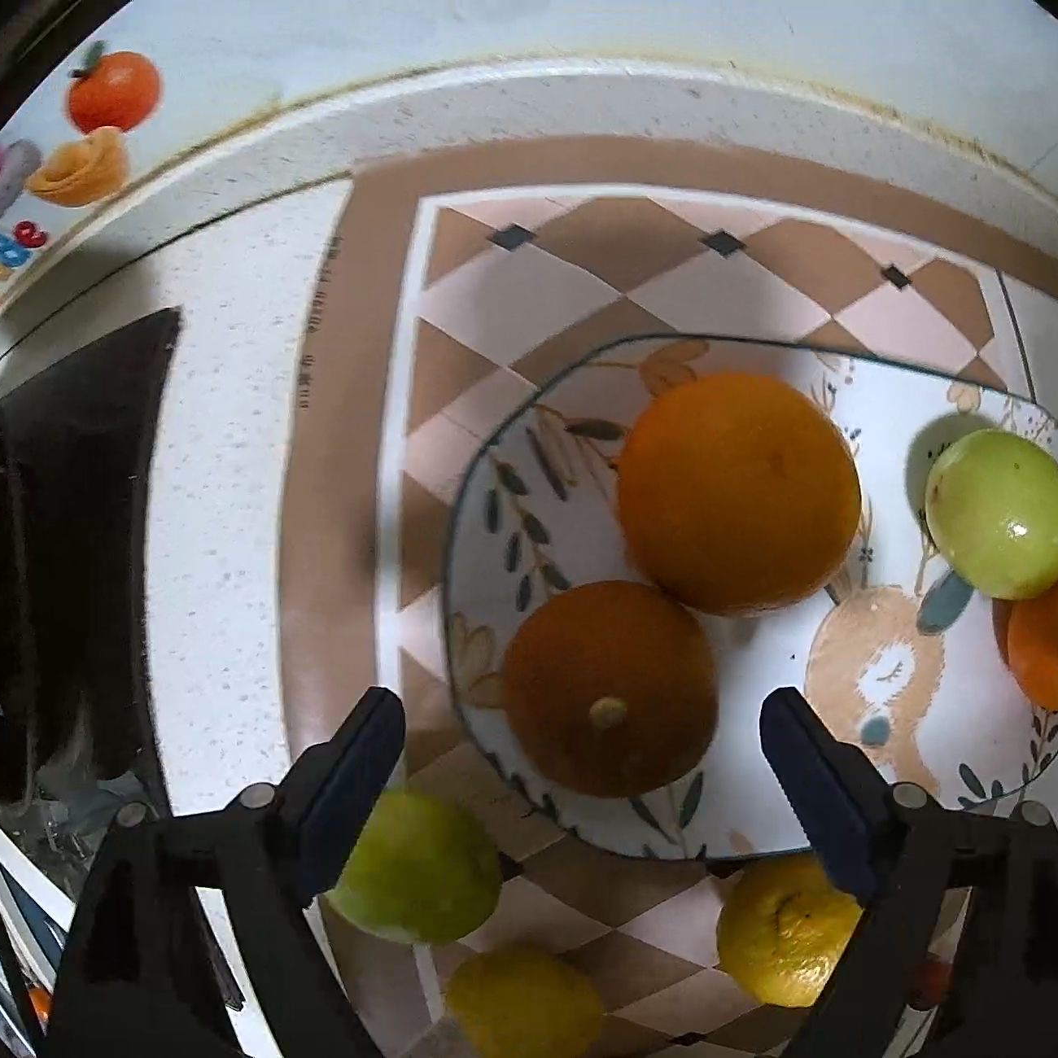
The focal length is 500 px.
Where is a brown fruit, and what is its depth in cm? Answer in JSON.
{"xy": [609, 677], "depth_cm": 9.4}
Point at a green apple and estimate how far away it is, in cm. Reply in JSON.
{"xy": [420, 876], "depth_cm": 11.1}
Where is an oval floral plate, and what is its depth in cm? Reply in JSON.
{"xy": [899, 640], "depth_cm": 14.6}
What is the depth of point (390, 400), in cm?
16.0
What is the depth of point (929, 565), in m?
0.147
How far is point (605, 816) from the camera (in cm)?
13.1
